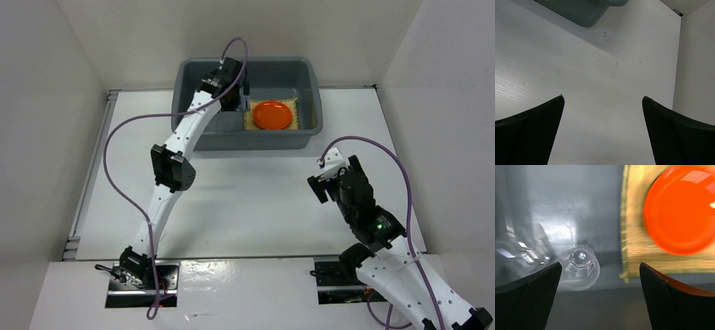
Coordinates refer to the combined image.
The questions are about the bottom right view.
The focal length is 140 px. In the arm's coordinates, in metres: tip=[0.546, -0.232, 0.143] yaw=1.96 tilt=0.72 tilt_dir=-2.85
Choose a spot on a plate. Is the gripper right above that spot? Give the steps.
Plate: pixel (680, 209)
Going straight down, the gripper lands at: (597, 247)
Gap right in the image ≈ 0.149 m
Gap up in the image ≈ 0.071 m
Image right, in the arm's axes = (cos(yaw), sin(yaw)) = (cos(1.96), sin(1.96)) = (-0.379, 0.925)
Image up, in the arm's axes = (-sin(yaw), cos(yaw)) = (-0.925, -0.379)
Move = gap right × image right + gap up × image up = 0.149 × (-0.379, 0.925) + 0.071 × (-0.925, -0.379) = (-0.122, 0.111) m
New position = tip + move = (0.546, -0.232) + (-0.122, 0.111) = (0.424, -0.121) m
Length of the move = √((-0.122)² + 0.111²) = 0.165 m
Lined up (within 0.02 m)? 0.165 ≥ 0.02, so no
